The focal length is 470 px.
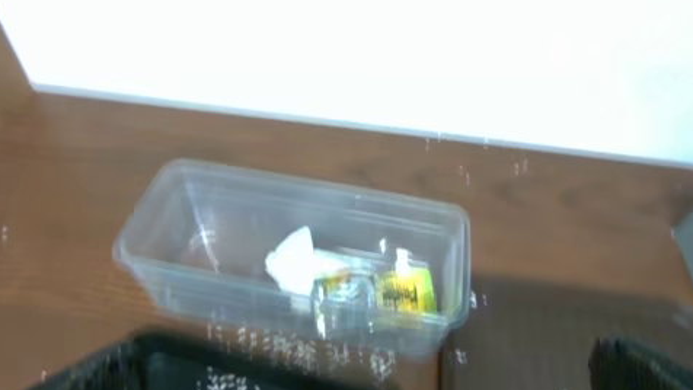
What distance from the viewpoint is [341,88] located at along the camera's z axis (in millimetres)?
674

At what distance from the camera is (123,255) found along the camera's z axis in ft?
1.374

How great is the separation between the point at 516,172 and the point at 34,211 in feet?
2.028

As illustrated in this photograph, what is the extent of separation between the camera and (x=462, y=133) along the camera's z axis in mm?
697

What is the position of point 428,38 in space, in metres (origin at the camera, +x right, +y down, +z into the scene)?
(0.106, -0.201, 0.602)

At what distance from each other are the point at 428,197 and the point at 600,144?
0.283m

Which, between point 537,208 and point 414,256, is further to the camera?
point 537,208

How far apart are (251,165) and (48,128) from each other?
0.296m

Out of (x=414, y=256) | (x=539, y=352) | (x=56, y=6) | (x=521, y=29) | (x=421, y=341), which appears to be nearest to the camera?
(x=421, y=341)

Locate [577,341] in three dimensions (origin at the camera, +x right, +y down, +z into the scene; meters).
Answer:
(0.242, 0.153, 0.481)

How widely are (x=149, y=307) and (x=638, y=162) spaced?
0.685 meters

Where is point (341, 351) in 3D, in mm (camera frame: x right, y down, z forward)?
(-5, 155, 469)

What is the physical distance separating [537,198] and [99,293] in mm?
538

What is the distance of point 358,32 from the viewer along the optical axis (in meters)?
0.612

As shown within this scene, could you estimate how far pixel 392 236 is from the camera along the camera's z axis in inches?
20.26

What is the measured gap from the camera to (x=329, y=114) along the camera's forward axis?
70.8 centimetres

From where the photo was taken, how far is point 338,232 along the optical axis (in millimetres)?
529

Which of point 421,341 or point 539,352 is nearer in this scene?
point 421,341

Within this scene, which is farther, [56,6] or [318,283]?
[56,6]

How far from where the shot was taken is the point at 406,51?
62.0 cm

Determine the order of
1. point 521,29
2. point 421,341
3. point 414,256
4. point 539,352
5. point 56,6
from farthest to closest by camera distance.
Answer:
point 56,6, point 521,29, point 414,256, point 539,352, point 421,341

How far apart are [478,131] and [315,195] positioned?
0.312 meters

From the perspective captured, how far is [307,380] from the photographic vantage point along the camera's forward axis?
0.433 meters
